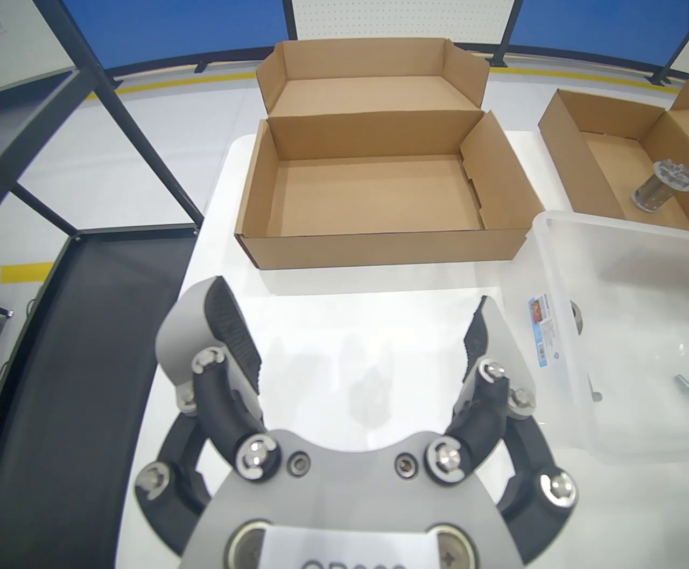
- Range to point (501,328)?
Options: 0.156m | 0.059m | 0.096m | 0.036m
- 0.096m
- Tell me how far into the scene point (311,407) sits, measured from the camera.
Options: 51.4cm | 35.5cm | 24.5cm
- 24.5cm
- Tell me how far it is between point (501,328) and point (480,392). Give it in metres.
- 0.031m
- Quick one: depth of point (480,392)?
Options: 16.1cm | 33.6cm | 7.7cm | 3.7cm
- 7.7cm
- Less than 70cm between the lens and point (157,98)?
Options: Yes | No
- No
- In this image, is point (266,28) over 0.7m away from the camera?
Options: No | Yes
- Yes
